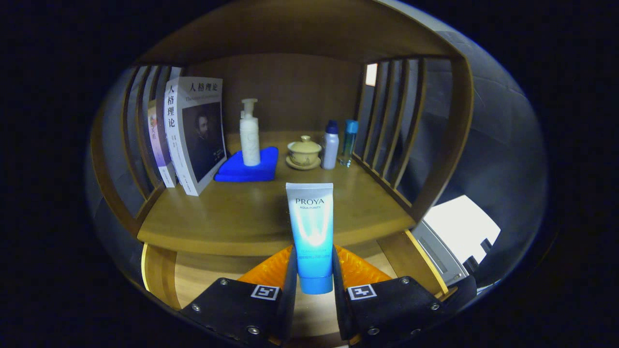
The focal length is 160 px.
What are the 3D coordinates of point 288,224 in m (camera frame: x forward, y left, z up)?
(0.237, 0.039, -0.080)

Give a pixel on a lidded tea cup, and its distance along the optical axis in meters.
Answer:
(304, 152), 0.342 meters

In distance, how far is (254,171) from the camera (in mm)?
327

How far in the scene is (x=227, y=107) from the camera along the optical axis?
338mm

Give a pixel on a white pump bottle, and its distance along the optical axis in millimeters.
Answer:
(249, 133), 310 millimeters

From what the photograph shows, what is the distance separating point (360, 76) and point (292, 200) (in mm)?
464

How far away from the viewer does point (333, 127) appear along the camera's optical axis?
336mm

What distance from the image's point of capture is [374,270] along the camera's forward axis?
0.280 feet

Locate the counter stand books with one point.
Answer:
(191,135)

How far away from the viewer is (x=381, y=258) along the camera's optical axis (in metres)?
0.292

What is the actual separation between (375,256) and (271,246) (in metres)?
0.238

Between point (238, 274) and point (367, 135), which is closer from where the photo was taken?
point (238, 274)

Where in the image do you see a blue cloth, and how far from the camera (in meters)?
(249,171), 0.324 meters

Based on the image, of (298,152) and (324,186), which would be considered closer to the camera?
(324,186)

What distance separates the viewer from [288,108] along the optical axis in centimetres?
38.7

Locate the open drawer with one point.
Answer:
(193,280)

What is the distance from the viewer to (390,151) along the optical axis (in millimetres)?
317

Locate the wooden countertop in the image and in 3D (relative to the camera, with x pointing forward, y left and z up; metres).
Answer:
(232, 217), at (0.232, 0.135, -0.071)

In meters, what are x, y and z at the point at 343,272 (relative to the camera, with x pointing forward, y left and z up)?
(0.089, -0.020, -0.072)

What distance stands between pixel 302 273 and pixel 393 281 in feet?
0.269

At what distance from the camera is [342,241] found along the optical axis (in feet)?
0.702

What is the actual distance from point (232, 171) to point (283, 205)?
0.498ft

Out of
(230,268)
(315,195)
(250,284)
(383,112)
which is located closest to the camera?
(250,284)
